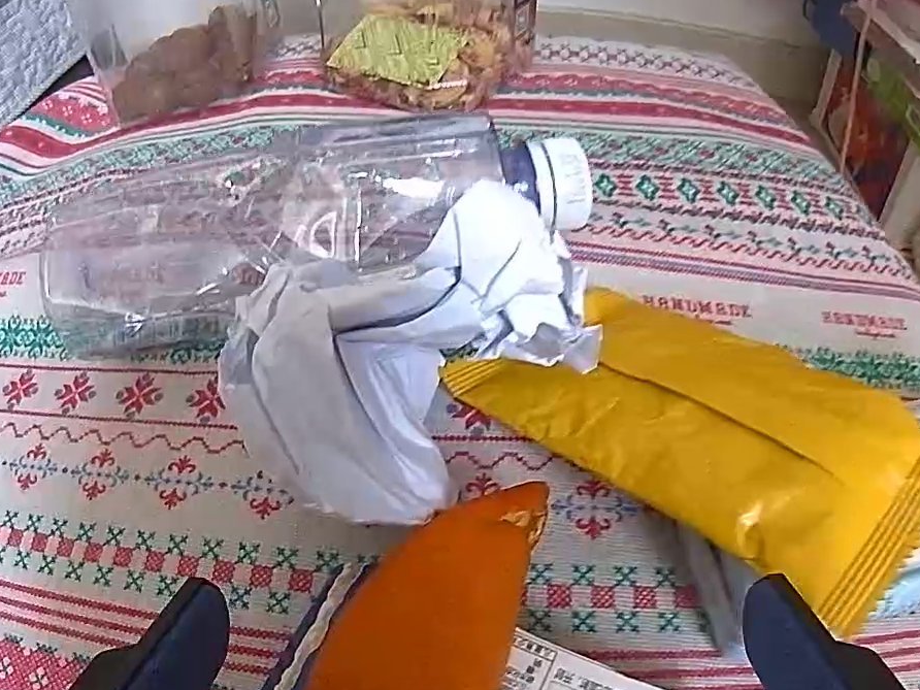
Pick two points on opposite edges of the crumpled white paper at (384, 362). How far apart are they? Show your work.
Actual size ~ 7.6 cm
Edges: (268, 472), (539, 217)
Size in the image = sqrt((539 - 268)**2 + (472 - 217)**2) = 372 px
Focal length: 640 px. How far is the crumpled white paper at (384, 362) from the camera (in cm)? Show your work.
Distance = focal length * actual size / size in the image = 640 * 7.6 / 372 = 13.1 cm
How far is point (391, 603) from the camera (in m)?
0.12
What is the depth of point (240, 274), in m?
0.17
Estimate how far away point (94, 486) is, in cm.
16.8
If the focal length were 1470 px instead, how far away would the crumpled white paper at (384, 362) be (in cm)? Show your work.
Distance = focal length * actual size / size in the image = 1470 * 7.6 / 372 = 30.0 cm
